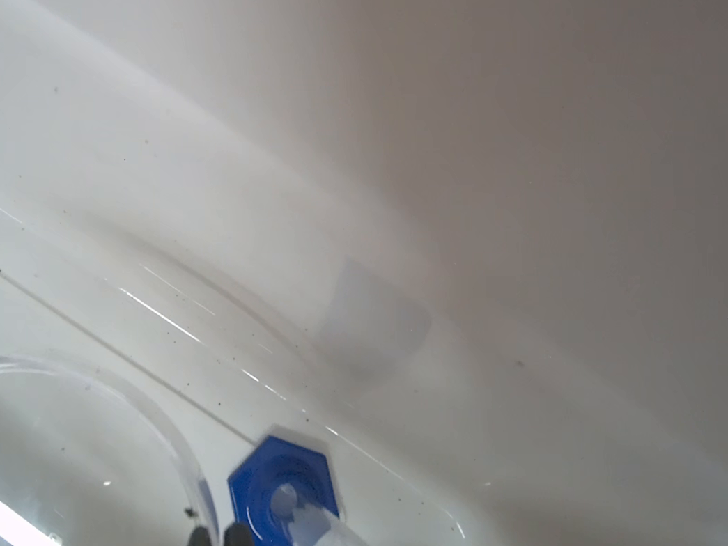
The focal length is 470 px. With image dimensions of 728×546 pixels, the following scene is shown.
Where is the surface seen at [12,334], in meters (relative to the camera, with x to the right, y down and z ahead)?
(-0.131, 0.022, 0.147)

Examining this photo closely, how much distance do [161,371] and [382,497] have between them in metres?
0.099

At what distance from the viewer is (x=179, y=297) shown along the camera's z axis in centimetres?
17.2

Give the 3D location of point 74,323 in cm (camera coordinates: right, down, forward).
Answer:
(-11.0, 1.8, 15.7)

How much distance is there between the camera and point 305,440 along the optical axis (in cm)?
18.4

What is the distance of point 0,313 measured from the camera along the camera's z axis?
146 mm

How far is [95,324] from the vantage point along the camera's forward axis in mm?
159

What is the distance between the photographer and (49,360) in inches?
5.93

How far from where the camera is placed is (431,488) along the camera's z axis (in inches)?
8.00

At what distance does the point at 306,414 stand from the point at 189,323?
0.187 feet

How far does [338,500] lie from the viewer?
0.613 ft

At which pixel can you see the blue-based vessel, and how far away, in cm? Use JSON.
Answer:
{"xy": [254, 489], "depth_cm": 17.0}

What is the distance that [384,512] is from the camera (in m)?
0.193
